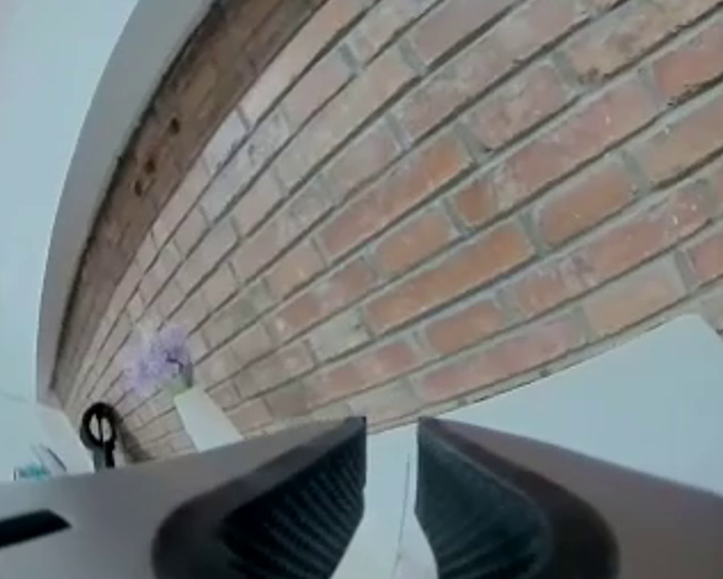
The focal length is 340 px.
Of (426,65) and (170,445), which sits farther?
(170,445)

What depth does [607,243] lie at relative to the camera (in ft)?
1.00

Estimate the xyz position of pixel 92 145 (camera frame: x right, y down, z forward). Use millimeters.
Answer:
(-513, -256, 533)

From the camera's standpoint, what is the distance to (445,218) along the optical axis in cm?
38.1

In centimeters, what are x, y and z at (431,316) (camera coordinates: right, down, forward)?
(8.7, 3.5, 42.9)

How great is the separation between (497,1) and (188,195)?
0.57 m

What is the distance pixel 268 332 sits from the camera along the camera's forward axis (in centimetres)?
58.7

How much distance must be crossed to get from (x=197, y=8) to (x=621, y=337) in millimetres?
725

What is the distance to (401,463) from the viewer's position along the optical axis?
0.42 meters

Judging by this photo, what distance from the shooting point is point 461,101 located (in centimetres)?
32.9

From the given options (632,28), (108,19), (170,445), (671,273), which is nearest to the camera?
(632,28)

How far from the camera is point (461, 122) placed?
336mm

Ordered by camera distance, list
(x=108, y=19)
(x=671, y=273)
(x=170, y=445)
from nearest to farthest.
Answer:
1. (x=671, y=273)
2. (x=108, y=19)
3. (x=170, y=445)

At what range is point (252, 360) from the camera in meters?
0.64

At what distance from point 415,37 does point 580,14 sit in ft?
0.59

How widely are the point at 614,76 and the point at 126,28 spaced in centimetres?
62.0

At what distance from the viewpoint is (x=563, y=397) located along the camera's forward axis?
32.6cm

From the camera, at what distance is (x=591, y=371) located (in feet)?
1.07

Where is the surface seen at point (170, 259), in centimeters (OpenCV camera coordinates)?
(-40.0, -5.5, 67.9)

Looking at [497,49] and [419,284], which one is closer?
[497,49]

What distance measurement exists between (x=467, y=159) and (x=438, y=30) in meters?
0.15

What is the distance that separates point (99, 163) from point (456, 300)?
72.8 centimetres

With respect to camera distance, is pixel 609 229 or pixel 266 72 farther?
pixel 266 72
